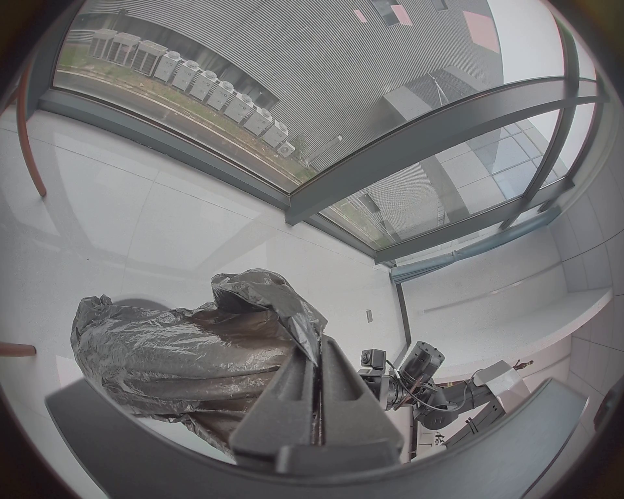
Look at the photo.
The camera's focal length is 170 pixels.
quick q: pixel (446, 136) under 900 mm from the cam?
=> Yes
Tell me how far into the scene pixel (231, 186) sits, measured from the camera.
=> 658 mm
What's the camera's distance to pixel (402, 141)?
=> 544 mm
